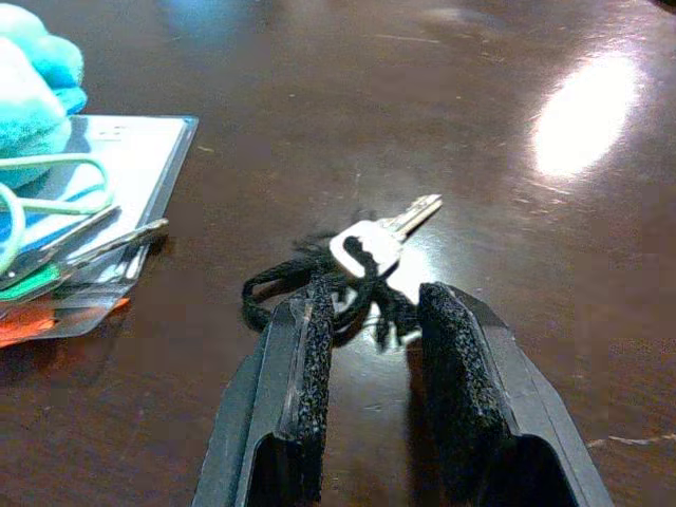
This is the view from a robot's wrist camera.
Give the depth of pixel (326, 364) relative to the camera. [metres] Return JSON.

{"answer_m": 0.086}

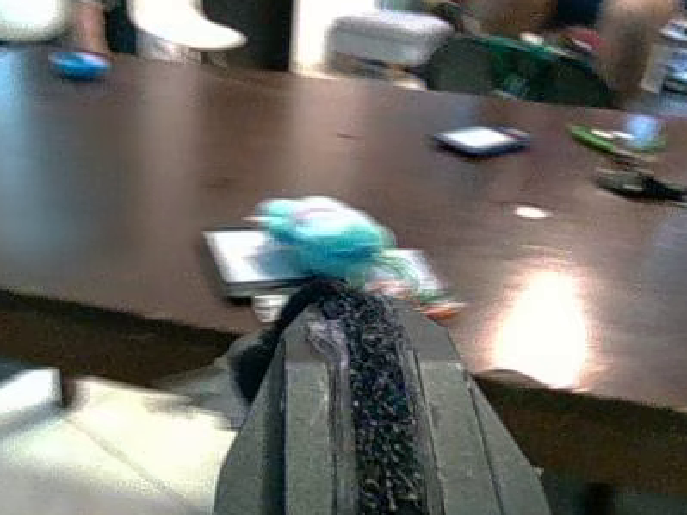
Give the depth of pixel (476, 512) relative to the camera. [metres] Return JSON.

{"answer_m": 0.072}

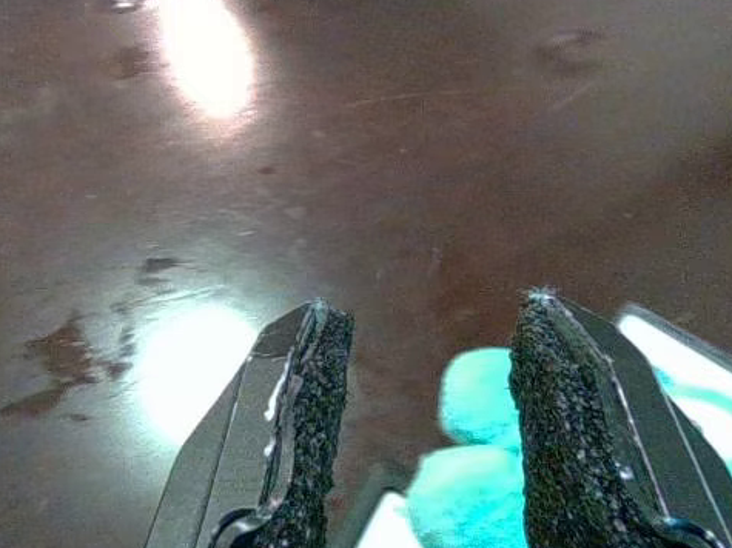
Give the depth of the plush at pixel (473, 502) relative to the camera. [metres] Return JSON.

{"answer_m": 0.141}

